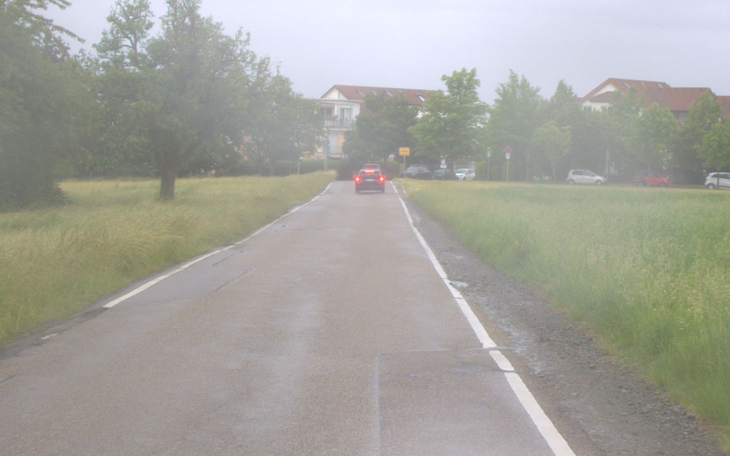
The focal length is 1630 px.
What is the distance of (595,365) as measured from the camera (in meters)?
14.0

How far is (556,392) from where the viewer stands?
40.1 ft

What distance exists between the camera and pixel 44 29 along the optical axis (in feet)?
193

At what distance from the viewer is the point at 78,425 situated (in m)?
10.1

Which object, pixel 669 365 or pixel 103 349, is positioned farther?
pixel 103 349

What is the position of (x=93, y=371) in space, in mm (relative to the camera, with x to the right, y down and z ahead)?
(-2159, 1133, 13002)

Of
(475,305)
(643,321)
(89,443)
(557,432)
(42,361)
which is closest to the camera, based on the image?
(89,443)

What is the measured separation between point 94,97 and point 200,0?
11.4 m

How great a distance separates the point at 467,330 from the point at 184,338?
3.11m

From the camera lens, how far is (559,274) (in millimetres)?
22031

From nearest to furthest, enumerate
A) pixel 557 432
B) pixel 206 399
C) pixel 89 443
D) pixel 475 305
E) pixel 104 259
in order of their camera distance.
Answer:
pixel 89 443 < pixel 557 432 < pixel 206 399 < pixel 475 305 < pixel 104 259

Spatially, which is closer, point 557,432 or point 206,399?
point 557,432

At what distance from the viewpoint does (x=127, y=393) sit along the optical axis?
11.4 metres

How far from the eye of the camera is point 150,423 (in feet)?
32.9

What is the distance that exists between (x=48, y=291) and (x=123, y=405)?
7.90m

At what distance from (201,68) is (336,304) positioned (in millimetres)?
44408

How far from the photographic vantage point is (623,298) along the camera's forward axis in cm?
1648

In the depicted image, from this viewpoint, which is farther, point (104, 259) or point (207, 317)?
point (104, 259)

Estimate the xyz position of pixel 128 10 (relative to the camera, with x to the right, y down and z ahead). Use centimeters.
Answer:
(-924, -843, 6357)

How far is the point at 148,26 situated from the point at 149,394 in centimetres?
5301

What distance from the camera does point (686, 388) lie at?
464 inches

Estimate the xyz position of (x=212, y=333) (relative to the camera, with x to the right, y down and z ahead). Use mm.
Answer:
(-1493, 1025, 15987)

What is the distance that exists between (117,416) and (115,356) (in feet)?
11.1
